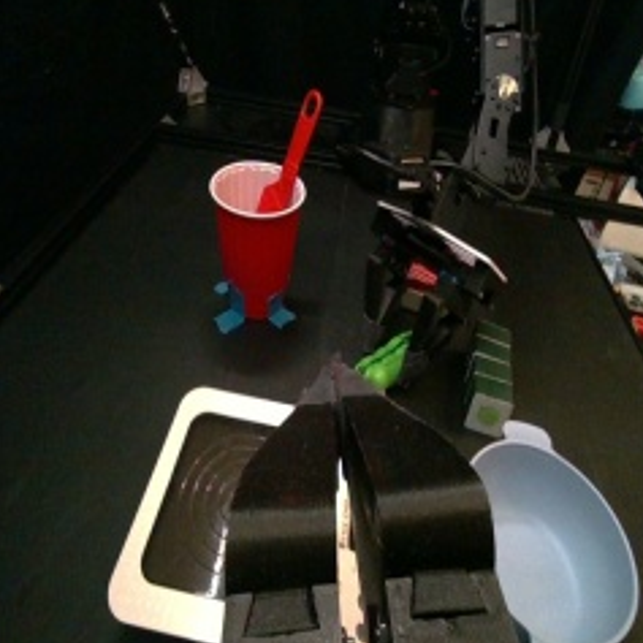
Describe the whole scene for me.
A black gripper reaches over a dark table from the bottom of the photo, with a cream-framed square item with a dark centre on its left and a pale blue bowl on its right. Further back are a red cup holding a red utensil, a bright green object, a row of green and white blocks and another robot arm. Some clutter is visible beyond the table at the right edge.
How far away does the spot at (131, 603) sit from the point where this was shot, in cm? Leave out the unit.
28.9
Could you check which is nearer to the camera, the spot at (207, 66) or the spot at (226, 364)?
spot at (226, 364)
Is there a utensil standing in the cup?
Yes, a red utensil with a hole in its handle is standing in the cup.
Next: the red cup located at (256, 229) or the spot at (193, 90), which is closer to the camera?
red cup located at (256, 229)
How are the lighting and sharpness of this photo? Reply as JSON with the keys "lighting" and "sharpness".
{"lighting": "dim, with a dark background", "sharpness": "slightly soft"}
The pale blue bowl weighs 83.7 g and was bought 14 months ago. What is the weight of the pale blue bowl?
83.7 g
